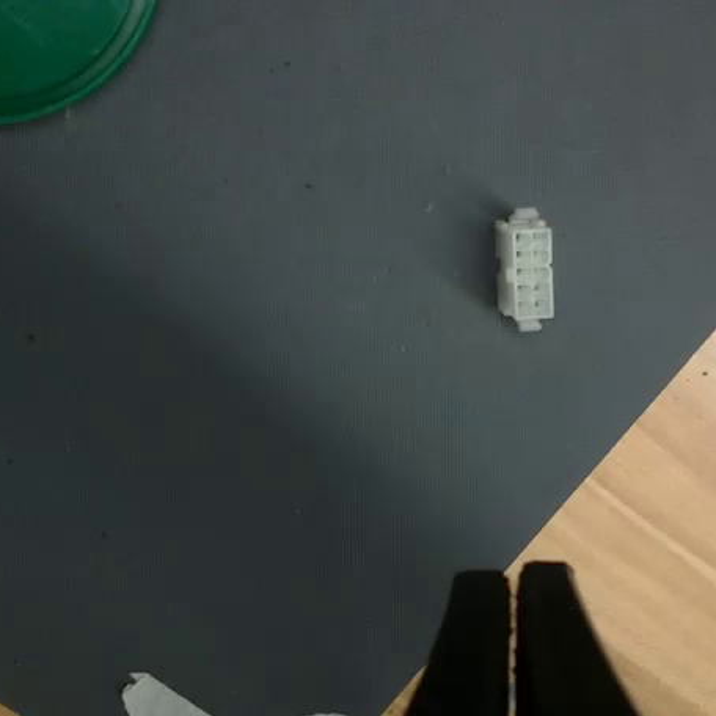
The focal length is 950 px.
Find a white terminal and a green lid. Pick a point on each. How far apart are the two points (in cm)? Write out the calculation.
White terminal: pixel (523, 234), depth ≈ 24.2 cm
Green lid: pixel (38, 55), depth ≈ 23.4 cm
Difference across the image ≈ 12.6 cm
Depth difference = 24.2 - 23.4 = 0.8 cm
Straight-line distance = sqrt(difference across the image^2 + depth difference^2) = sqrt(12.6^2 + 0.8^2) = 12.6 cm
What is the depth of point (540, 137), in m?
0.26
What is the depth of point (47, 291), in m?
0.25
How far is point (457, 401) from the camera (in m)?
0.27
